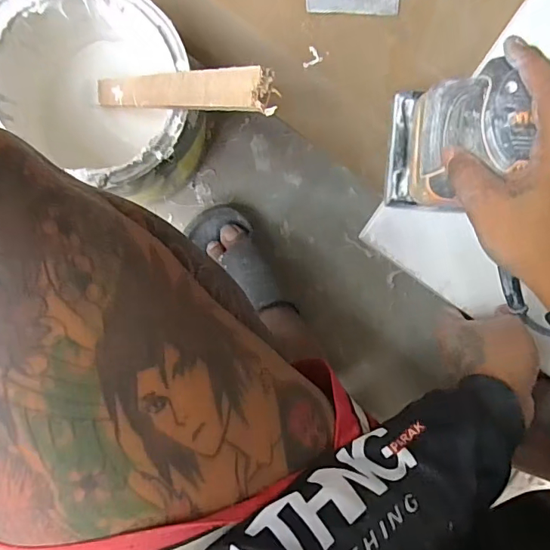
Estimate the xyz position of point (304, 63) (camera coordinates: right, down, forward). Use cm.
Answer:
(2.7, -19.4, 44.1)

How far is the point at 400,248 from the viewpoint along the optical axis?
0.437 metres

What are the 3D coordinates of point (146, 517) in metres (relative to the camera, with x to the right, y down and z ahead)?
(-0.060, 0.112, 0.222)

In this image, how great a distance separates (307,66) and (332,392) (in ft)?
0.967

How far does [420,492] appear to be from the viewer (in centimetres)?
27.4

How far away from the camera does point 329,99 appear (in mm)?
456

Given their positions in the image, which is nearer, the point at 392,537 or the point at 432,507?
the point at 392,537

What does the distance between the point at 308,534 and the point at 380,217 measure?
279 mm

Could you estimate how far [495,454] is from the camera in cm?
31.3

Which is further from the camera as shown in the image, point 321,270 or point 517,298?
point 321,270

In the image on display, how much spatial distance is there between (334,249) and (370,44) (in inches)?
9.60

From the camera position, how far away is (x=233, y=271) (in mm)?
535

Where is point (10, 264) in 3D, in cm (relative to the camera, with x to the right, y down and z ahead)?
(-10.5, -0.4, 19.1)

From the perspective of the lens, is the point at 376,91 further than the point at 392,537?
Yes

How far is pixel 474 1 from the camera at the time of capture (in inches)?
17.64

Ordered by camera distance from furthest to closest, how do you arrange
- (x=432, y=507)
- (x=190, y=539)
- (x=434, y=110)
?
(x=434, y=110) → (x=432, y=507) → (x=190, y=539)

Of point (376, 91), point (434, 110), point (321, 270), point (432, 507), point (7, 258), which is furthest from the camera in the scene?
point (321, 270)

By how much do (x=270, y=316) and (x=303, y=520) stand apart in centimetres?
28.0

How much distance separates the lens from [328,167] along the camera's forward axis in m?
0.591

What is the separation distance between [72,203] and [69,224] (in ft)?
0.038

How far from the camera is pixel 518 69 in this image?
30.3cm

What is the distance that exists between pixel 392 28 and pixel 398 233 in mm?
192

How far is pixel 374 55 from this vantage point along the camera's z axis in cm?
44.6
